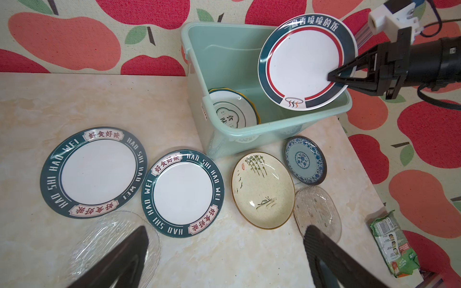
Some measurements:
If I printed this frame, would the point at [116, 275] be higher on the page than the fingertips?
No.

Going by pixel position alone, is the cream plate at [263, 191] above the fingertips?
Yes.

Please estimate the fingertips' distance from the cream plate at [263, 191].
35.5 cm.

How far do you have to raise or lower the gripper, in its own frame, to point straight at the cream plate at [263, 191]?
21.5 cm down.

